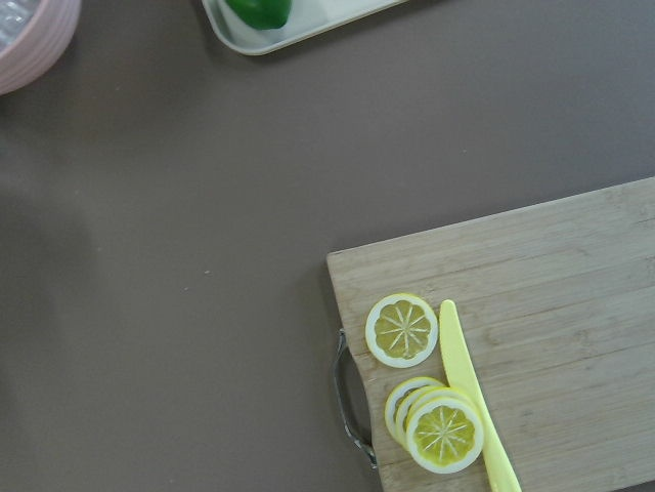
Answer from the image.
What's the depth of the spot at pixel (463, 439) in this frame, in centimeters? 36.6 cm
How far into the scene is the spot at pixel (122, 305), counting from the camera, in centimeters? 39.8 cm
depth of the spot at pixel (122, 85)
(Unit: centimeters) 41.1 cm
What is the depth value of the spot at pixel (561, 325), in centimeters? 38.8 cm
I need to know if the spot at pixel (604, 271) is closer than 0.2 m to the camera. No
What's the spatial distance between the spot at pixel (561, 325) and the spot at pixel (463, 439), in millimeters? 122 mm
